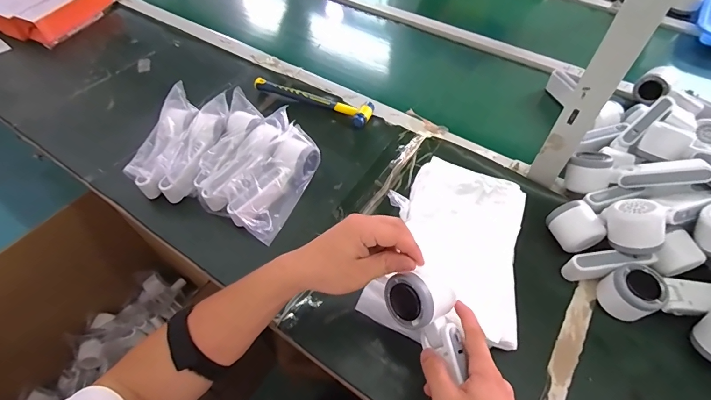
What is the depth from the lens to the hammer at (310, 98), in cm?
71.1
